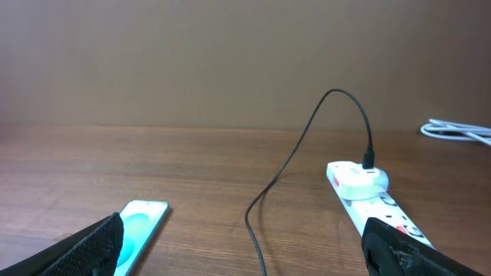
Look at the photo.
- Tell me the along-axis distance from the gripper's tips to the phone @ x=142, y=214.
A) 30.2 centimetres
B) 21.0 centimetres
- B)
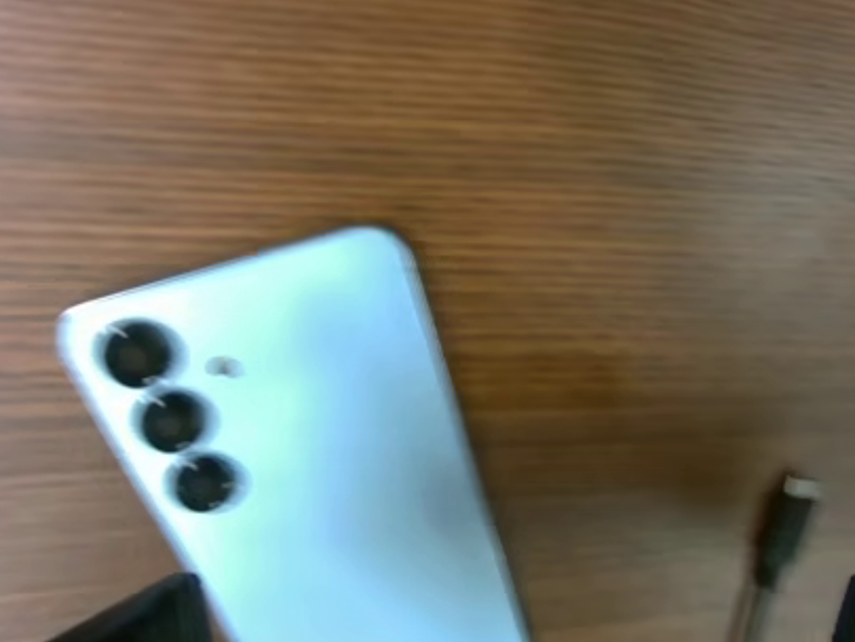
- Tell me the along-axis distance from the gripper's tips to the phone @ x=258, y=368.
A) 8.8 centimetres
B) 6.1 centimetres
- B)
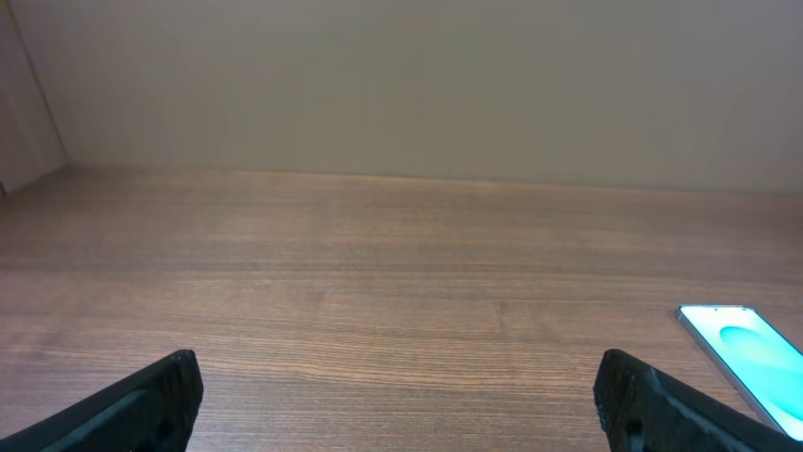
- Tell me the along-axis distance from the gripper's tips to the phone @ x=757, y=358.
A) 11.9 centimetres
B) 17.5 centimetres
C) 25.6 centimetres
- B)
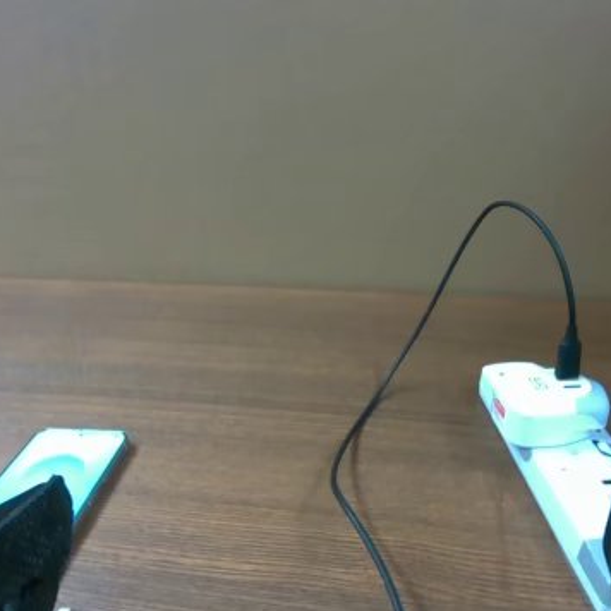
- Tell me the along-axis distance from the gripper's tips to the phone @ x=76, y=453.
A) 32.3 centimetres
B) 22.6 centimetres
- B)
